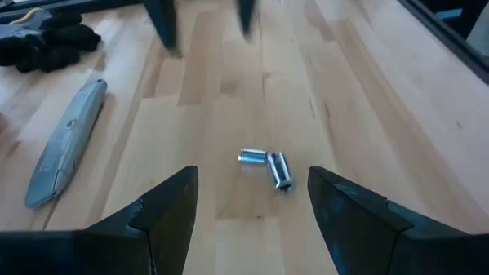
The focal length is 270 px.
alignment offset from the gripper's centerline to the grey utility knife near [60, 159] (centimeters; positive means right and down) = [-15.6, 4.4]
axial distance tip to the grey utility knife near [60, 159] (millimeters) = 105
